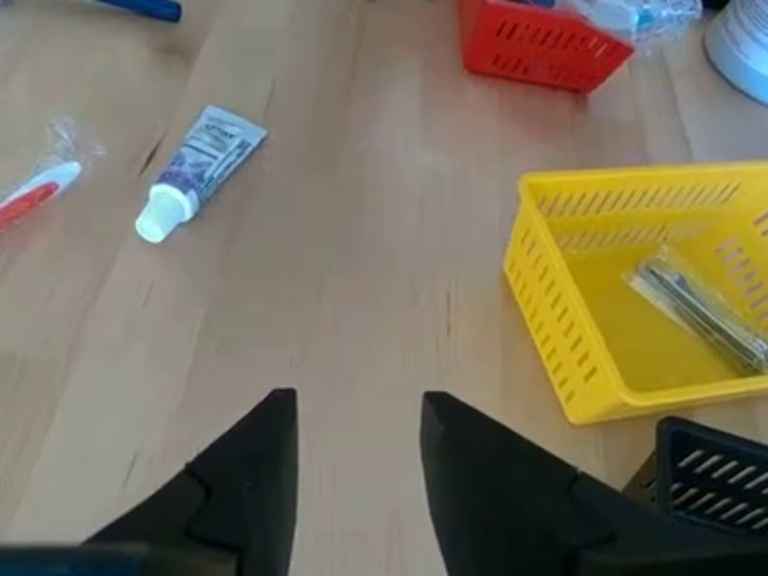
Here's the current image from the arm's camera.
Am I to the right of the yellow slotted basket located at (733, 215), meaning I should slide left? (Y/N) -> N
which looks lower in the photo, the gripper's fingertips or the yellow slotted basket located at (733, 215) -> the gripper's fingertips
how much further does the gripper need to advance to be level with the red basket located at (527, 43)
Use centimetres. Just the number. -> 31.6
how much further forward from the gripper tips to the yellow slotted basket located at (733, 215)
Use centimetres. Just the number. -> 23.1
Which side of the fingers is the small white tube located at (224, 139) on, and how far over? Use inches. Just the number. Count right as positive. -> -2.1
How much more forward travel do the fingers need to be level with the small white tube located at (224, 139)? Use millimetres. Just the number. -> 249
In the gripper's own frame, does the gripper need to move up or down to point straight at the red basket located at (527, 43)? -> up
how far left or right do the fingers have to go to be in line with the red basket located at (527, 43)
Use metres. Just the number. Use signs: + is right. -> 0.123
